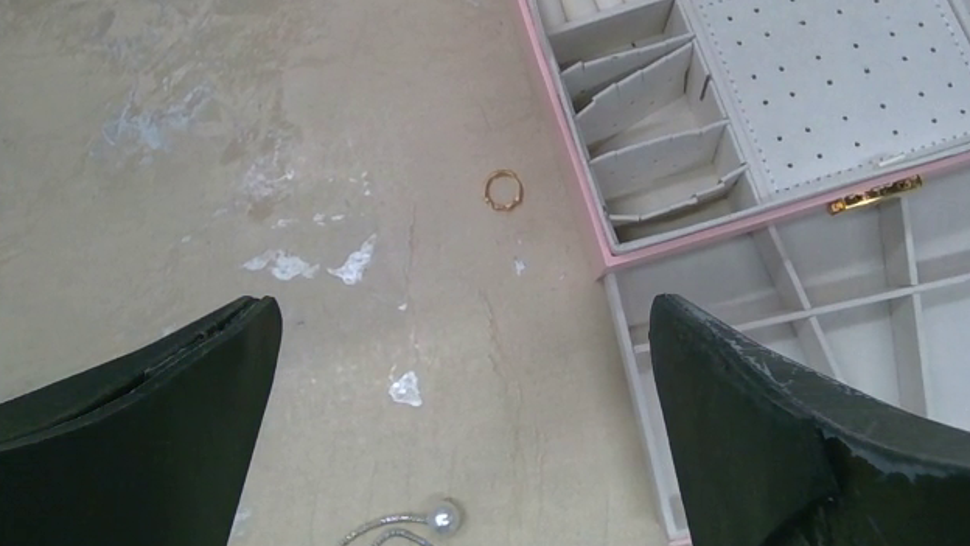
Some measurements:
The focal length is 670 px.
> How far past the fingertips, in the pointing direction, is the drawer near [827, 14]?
166 mm
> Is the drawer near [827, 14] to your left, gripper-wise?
no
